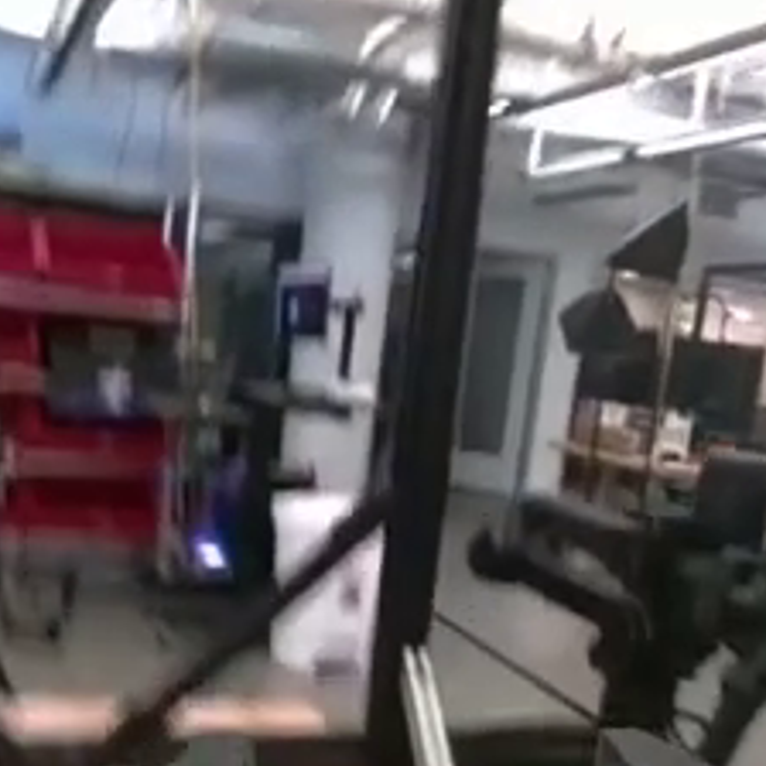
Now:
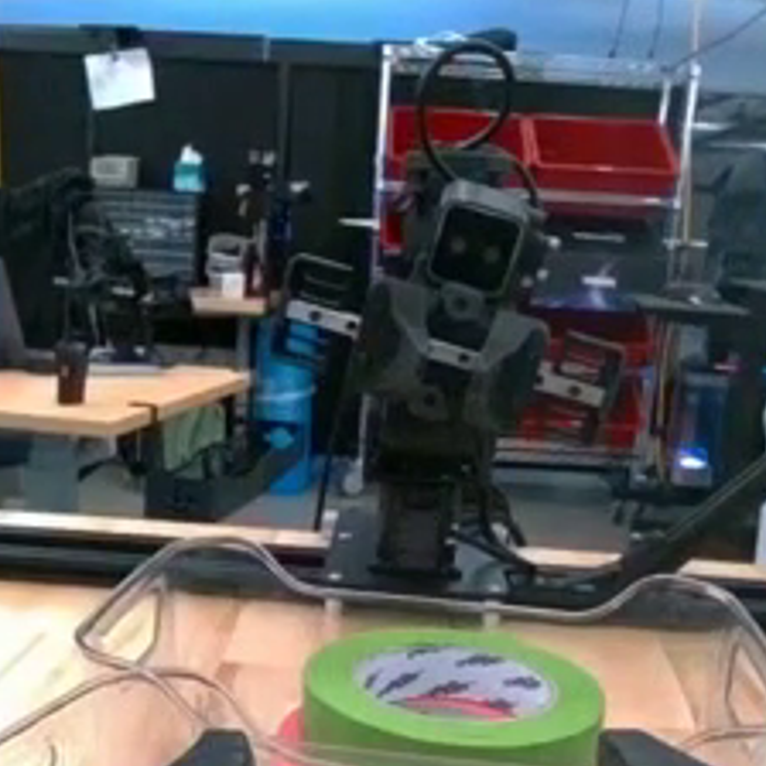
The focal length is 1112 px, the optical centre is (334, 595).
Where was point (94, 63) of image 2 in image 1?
out of view
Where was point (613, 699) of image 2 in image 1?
out of view
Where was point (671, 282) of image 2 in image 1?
[184, 383]
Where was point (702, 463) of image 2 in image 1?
[219, 554]
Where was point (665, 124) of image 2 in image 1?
[169, 239]
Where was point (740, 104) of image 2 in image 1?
[240, 217]
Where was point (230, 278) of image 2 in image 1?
out of view
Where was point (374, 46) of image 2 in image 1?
out of view
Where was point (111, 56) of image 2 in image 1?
out of view
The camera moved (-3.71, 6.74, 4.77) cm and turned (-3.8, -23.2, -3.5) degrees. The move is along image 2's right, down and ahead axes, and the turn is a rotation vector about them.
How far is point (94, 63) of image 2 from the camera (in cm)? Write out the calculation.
Same point in image 1: out of view, so can't triangulate
Estimated depth ≈ 482.4 cm
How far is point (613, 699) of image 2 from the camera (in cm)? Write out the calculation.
Same point in image 1: out of view, so can't triangulate
Estimated depth ≈ 64.0 cm
